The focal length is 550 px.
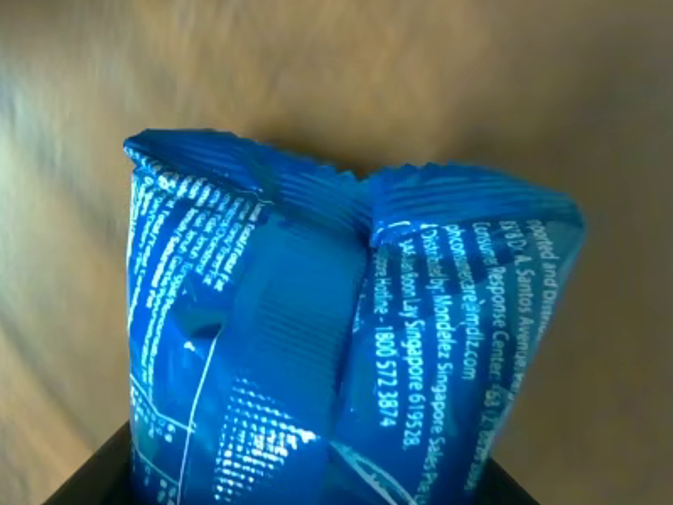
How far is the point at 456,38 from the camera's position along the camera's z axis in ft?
0.323

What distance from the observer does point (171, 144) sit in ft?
0.220

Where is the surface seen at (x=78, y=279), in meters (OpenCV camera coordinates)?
(-0.045, 0.005, 0.092)

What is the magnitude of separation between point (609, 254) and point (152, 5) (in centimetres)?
9.8

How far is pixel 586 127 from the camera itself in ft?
0.356

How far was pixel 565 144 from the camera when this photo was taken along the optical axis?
108mm

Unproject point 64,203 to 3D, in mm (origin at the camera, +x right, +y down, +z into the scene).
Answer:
(-46, -8, 89)

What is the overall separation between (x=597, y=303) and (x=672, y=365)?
0.026 metres

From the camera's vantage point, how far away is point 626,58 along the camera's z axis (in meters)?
0.107

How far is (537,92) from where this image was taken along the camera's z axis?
0.343 feet

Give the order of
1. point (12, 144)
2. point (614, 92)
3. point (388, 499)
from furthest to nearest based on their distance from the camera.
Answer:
point (614, 92)
point (12, 144)
point (388, 499)

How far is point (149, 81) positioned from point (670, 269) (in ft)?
0.362

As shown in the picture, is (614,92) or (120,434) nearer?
(120,434)

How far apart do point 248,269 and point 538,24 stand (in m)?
0.075

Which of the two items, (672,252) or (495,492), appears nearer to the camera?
(495,492)

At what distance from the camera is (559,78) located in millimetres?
105

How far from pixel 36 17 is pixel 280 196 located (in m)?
0.053

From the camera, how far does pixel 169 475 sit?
6.0 centimetres

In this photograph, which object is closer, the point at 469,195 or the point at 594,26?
the point at 469,195

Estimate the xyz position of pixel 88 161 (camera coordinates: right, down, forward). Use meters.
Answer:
(-0.042, -0.015, 0.088)

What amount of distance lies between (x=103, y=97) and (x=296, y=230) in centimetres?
4.8

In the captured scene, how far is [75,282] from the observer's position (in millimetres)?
92

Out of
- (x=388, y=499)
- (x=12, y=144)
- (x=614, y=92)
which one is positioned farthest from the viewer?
(x=614, y=92)
